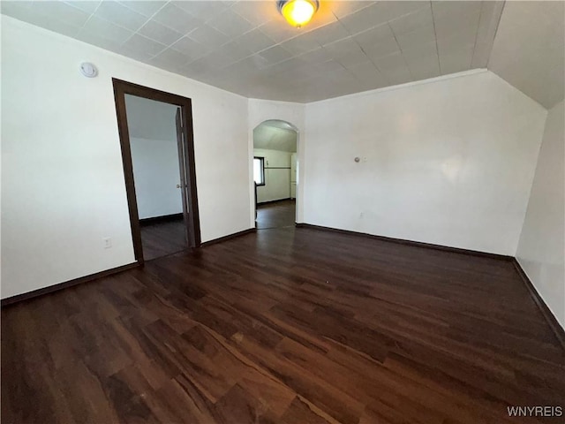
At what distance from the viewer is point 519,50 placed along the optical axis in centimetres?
209

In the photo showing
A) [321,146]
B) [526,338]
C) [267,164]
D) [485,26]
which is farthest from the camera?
[267,164]

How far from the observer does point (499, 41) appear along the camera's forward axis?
2.16 m

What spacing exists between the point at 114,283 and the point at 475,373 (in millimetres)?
3312

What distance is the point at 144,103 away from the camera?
3.99 m

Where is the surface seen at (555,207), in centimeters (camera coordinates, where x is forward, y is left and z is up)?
(216, -262, 5)

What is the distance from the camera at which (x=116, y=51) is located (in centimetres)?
251

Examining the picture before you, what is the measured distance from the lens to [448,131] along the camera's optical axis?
3268 mm

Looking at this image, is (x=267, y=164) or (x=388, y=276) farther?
(x=267, y=164)

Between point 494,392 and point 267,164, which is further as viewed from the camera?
point 267,164

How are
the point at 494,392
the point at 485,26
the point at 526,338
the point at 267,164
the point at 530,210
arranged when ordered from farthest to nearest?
the point at 267,164
the point at 530,210
the point at 485,26
the point at 526,338
the point at 494,392

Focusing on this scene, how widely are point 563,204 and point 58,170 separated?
15.7 feet

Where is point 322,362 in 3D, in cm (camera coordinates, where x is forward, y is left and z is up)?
(150, -27, -100)

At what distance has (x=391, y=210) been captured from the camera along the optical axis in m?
3.90

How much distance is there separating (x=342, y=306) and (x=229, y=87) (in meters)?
3.58

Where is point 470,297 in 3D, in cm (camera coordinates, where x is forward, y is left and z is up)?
(225, -188, -85)

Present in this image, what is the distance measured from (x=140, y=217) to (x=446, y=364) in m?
5.64

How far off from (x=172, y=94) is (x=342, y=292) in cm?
336

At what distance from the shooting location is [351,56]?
2.59 meters

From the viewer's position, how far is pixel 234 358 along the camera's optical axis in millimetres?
1531

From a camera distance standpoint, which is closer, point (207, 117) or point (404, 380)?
point (404, 380)

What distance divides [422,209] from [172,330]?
3744 millimetres

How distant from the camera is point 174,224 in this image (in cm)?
510
